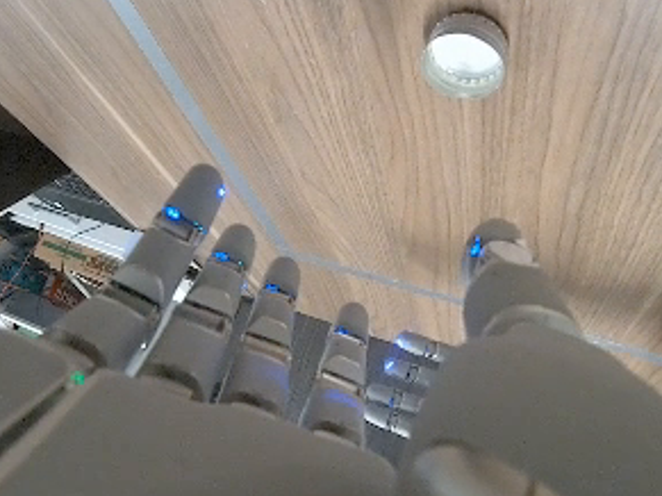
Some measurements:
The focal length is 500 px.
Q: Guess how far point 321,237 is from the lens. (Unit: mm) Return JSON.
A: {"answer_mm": 510}
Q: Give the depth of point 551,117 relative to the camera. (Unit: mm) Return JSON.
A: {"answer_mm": 262}
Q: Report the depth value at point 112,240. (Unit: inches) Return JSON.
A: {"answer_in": 72.9}
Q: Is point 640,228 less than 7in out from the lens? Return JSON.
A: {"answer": false}
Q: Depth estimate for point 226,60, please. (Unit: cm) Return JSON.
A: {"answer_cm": 33.1}
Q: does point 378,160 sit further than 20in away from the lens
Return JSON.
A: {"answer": false}
